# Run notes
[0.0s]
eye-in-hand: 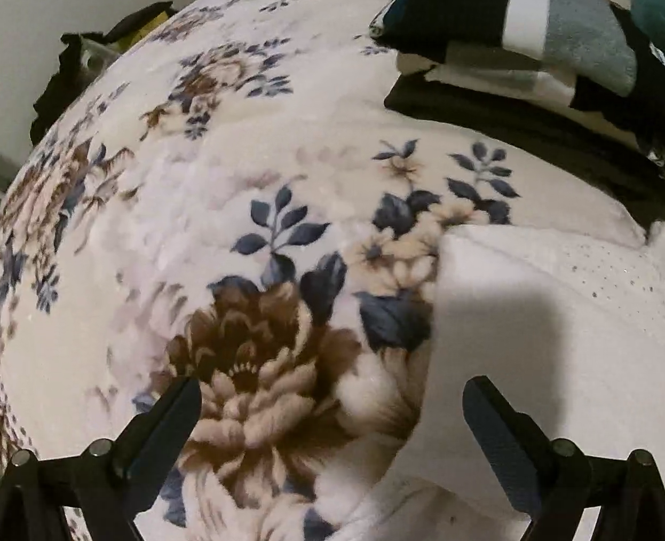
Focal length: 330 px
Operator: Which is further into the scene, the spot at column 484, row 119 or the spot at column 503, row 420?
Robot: The spot at column 484, row 119.
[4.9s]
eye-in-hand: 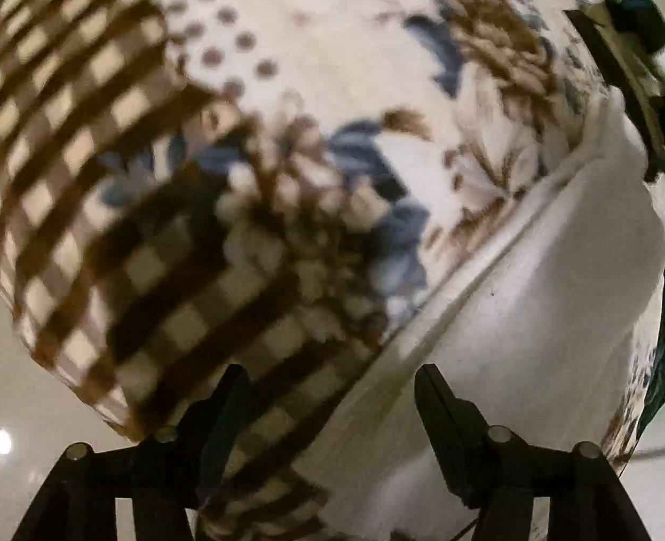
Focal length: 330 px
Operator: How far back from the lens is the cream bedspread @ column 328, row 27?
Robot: 130 millimetres.
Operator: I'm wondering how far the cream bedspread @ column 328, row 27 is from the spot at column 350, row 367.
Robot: 167 millimetres.
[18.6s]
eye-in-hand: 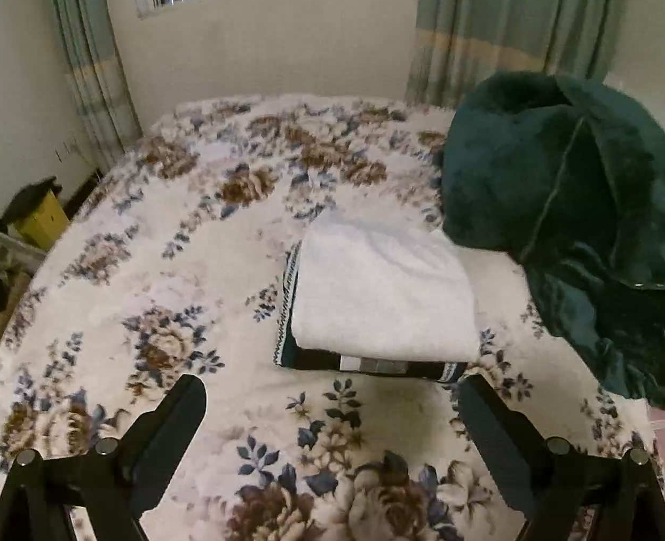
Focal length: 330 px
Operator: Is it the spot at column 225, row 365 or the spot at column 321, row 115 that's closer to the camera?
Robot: The spot at column 225, row 365.
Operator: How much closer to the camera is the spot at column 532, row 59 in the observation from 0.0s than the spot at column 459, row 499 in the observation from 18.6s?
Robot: 199 millimetres.
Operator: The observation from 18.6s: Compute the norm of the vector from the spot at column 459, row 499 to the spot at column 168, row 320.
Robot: 566 millimetres.
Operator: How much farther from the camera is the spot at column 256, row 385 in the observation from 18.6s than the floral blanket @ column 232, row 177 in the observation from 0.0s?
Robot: 219 millimetres.
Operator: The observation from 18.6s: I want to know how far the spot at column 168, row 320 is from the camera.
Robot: 540 millimetres.
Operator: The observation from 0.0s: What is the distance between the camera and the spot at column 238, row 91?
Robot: 304 millimetres.
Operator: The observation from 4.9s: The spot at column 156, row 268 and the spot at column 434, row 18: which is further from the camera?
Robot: The spot at column 434, row 18.
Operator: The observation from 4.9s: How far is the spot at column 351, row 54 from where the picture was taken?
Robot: 136 millimetres.
